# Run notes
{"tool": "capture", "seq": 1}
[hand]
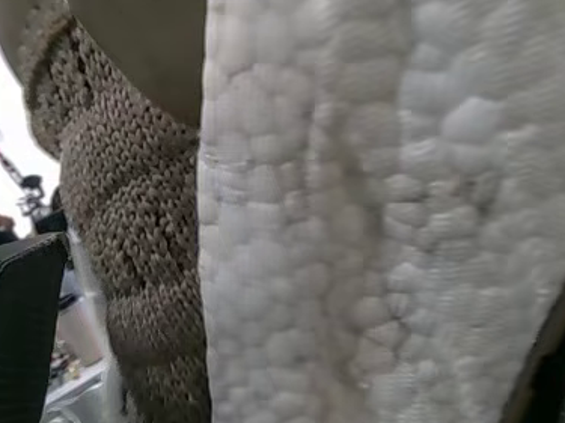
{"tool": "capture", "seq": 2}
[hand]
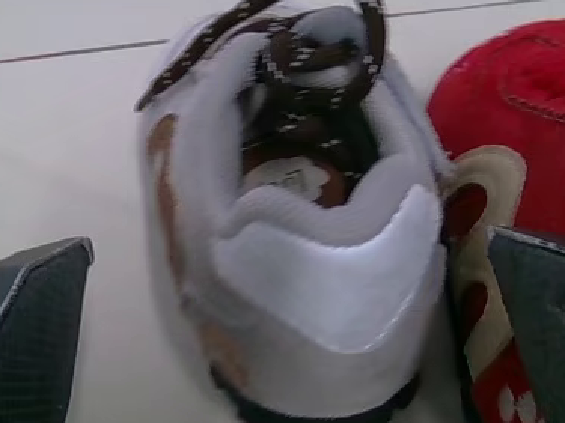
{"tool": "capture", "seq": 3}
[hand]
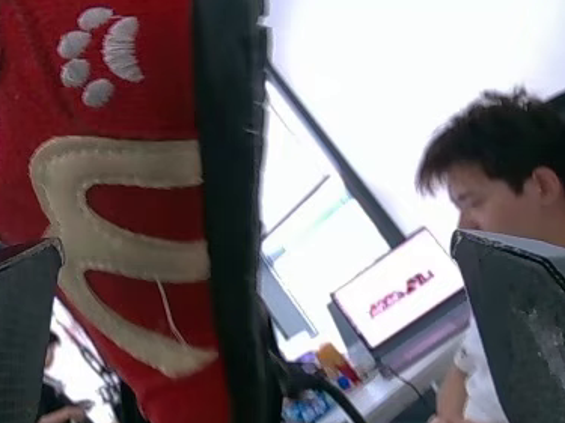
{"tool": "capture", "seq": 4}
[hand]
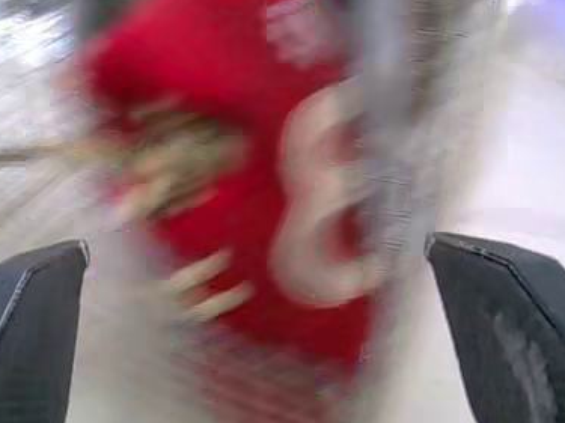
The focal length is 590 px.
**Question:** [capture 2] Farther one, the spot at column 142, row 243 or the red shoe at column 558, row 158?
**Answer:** the spot at column 142, row 243

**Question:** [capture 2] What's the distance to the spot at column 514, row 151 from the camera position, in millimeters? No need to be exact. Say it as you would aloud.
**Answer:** one hundred twenty-nine millimetres

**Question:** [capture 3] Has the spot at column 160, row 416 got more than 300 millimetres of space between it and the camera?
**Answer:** no

